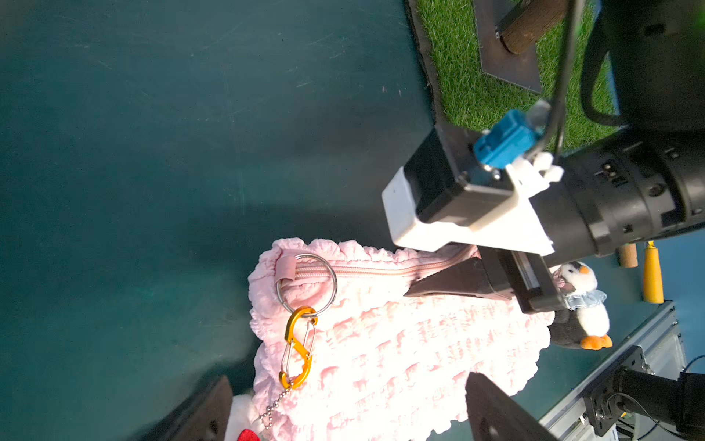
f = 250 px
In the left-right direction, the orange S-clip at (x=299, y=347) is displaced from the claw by three centimetres to the left.
